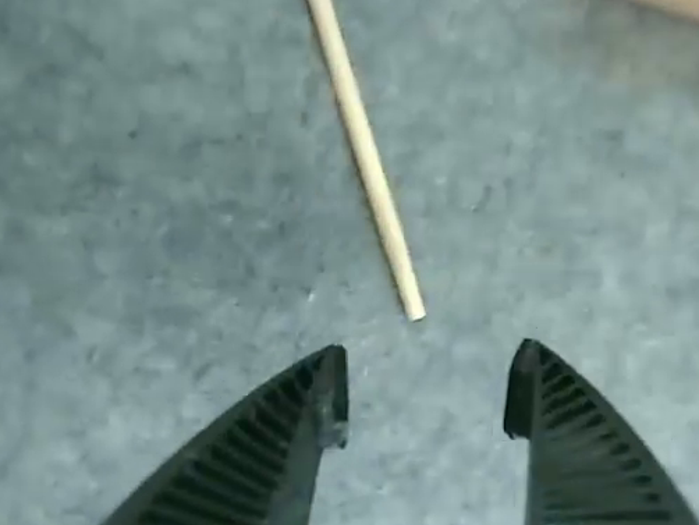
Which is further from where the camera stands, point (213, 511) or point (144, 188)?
point (144, 188)

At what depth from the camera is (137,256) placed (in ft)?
0.551

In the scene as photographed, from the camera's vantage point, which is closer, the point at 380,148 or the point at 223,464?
the point at 223,464

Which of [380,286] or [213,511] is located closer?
[213,511]

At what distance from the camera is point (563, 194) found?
0.181m

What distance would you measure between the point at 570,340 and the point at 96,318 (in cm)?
12.7

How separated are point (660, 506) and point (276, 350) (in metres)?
0.104

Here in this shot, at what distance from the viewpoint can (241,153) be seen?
173 millimetres

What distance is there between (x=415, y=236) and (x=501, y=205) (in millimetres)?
28

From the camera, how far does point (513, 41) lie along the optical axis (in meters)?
0.187

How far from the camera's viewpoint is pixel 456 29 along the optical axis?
7.29 inches

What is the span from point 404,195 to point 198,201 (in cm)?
5.6

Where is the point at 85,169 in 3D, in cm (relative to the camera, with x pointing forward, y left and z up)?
(17.0, 6.9, 2.5)

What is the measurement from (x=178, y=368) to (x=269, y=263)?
0.113ft

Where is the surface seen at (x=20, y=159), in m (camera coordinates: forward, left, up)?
(0.169, 0.084, 0.027)

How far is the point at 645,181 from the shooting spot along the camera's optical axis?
18.5 centimetres

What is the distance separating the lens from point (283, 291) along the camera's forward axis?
0.169m

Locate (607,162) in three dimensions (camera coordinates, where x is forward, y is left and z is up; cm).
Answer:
(18.4, -7.8, 3.0)

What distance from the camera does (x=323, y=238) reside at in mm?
172

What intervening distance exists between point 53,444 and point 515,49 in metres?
0.165

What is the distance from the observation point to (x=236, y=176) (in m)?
0.172
